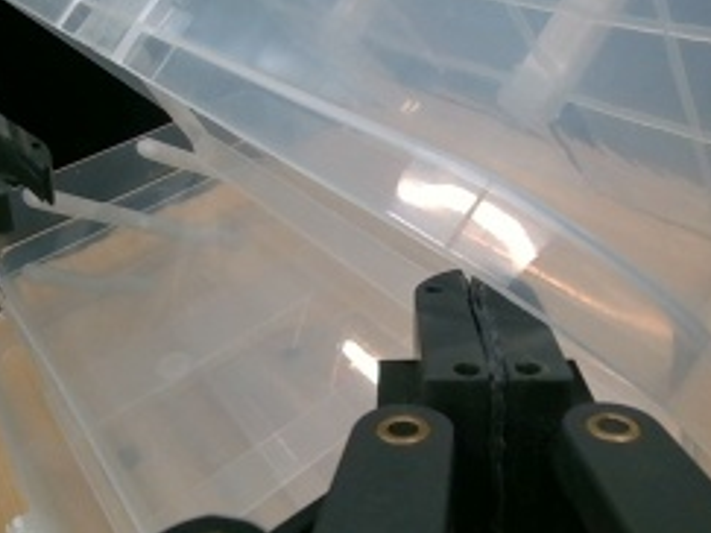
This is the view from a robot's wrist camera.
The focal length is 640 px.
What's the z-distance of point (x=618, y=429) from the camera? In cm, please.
6.9 cm
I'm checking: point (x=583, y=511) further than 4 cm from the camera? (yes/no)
yes
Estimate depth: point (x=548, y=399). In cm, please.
7.6 cm
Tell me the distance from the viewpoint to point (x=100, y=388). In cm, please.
42.4 cm
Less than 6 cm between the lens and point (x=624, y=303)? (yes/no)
no
